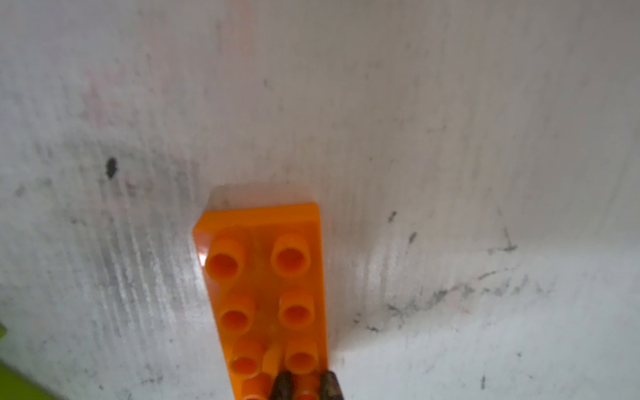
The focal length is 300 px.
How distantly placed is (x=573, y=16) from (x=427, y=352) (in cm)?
10.2

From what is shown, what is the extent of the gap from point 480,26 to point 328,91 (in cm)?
3.8

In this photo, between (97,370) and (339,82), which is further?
(97,370)

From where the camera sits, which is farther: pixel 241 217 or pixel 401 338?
pixel 401 338

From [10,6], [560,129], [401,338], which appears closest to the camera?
[10,6]

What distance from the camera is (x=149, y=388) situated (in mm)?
107

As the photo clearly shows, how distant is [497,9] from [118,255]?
11.7cm

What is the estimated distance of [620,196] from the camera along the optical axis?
96mm

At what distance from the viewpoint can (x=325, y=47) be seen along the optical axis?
7.4cm

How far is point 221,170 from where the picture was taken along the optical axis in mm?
81

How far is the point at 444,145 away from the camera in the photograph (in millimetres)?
86

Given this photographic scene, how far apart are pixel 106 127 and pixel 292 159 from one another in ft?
0.155

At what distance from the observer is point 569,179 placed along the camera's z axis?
93 mm

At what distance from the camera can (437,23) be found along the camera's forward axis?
75mm

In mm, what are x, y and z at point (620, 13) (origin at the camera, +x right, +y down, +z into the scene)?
(72, -42, 79)

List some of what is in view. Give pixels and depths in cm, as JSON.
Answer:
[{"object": "orange brick", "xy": [265, 293], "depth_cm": 8.2}]

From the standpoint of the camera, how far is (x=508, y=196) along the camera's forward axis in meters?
0.093

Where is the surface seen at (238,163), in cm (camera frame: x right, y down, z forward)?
(-2.2, -0.9, 8.1)
